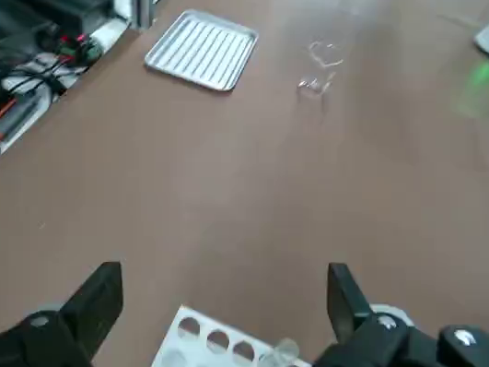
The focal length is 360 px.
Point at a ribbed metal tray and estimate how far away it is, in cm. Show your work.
Position in the image: (205, 50)
Endpoints: (164, 35), (245, 64)
Size in pixels = √((245 - 164)² + (64 - 35)²) = 86 px
Real size ≈ 20.4 cm
Depth = focal length × real size / size in pixels = 360 × 20.4 / 86 = 85.4 cm
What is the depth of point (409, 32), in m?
1.123
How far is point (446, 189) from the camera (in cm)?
71.3
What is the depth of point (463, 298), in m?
0.565
